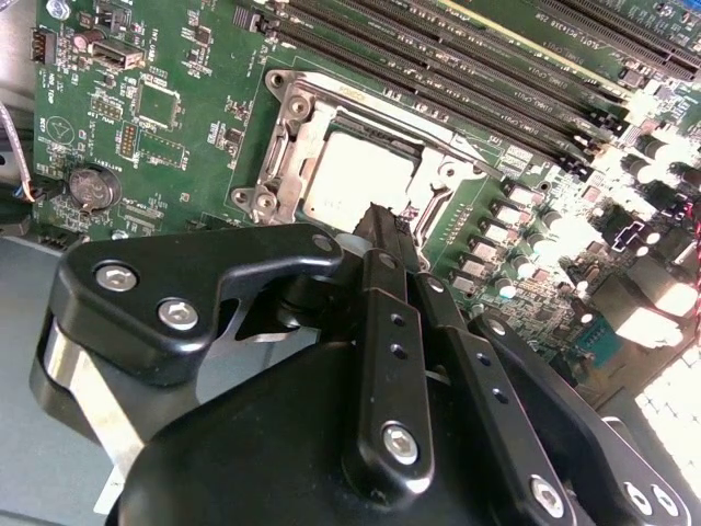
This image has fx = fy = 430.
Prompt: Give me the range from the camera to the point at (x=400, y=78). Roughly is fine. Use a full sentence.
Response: The point at (x=400, y=78) is at a depth of 7 in.

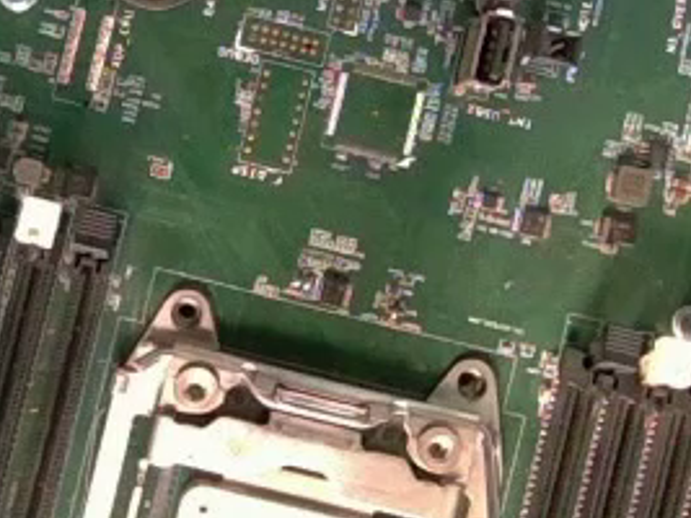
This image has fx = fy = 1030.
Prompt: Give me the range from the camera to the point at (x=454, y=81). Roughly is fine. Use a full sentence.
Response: The point at (x=454, y=81) is at a depth of 8 in.

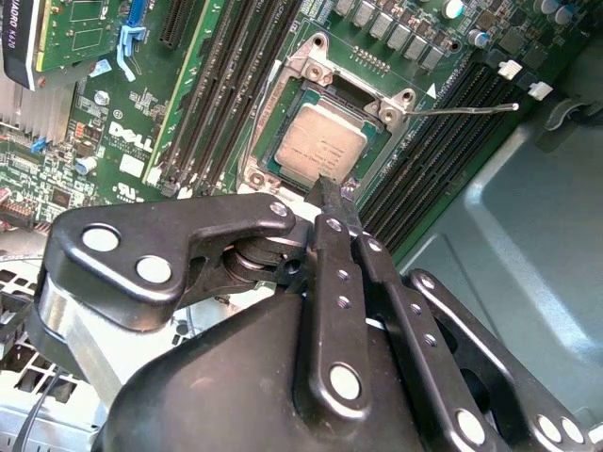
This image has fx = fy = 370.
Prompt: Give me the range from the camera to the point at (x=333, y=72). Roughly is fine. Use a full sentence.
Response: The point at (x=333, y=72) is at a depth of 8 in.

